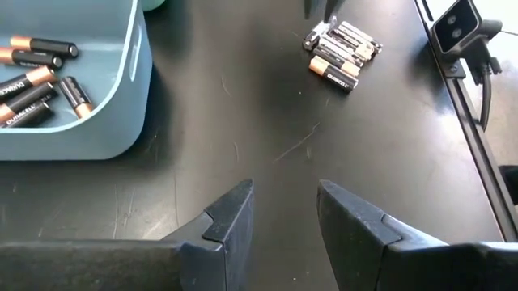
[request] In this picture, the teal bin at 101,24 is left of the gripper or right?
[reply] left
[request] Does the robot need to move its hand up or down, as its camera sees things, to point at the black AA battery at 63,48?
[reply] up
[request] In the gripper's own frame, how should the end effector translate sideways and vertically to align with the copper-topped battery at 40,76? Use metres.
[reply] left 0.194 m, then up 0.038 m
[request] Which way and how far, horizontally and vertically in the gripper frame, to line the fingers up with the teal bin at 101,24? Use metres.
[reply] left 0.153 m, then up 0.080 m
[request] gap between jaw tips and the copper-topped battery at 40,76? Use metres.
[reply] about 0.234 m
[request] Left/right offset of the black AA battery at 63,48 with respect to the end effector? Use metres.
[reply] left 0.186 m
